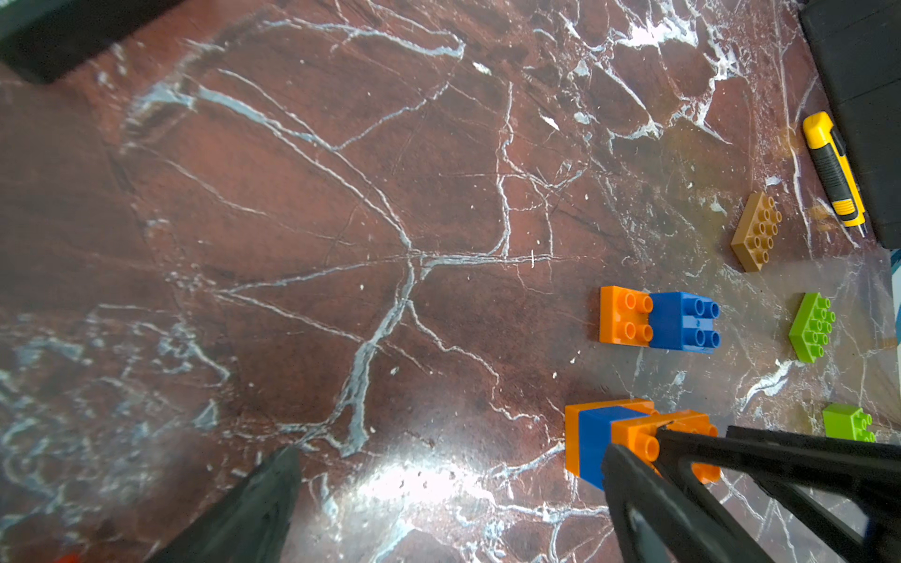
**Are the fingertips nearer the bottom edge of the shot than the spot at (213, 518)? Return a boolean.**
false

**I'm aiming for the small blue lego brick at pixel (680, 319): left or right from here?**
right

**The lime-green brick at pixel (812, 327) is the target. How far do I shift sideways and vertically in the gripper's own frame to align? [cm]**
right: 35 cm, down: 8 cm

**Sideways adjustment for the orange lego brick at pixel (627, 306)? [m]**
right: 0.10 m

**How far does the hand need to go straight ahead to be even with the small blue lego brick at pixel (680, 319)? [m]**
0.09 m

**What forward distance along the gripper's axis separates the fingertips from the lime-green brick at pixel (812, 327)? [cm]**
19 cm

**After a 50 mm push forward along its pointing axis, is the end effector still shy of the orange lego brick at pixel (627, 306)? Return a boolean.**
true

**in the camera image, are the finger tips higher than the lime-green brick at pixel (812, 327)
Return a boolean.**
false

